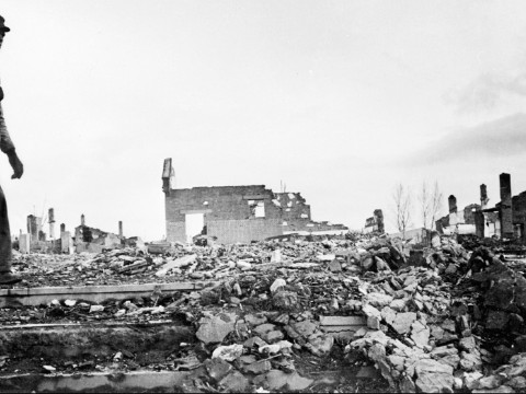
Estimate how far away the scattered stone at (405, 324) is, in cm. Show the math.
Endpoints: (391, 321), (414, 321)
Real span ≈ 18.0 cm
Span in the image = 414 − 391 = 23 px
Focal length ≈ 500 px
Depth = focal length × real span ÷ span in the image = 500 × 18.0 ÷ 23 = 391.3 cm
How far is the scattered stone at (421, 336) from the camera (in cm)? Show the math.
Endpoints: (419, 321), (419, 347)
Real span ≈ 19.9 cm
Span in the image = 347 − 321 = 26 px
Depth = focal length × real span ÷ span in the image = 500 × 19.9 ÷ 26 = 382.7 cm
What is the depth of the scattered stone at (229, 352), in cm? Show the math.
Endpoints: (211, 355), (244, 351)
Real span ≈ 22.2 cm
Span in the image = √((244 − 211)² + (355 − 351)²) = 33 px
Depth = focal length × real span ÷ span in the image = 500 × 22.2 ÷ 33 = 336.4 cm
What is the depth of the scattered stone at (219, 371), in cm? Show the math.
Endpoints: (210, 379), (229, 363)
Real span ≈ 16.3 cm
Span in the image = √((229 − 210)² + (379 − 363)²) = 25 px
Depth = focal length × real span ÷ span in the image = 500 × 16.3 ÷ 25 = 326.0 cm
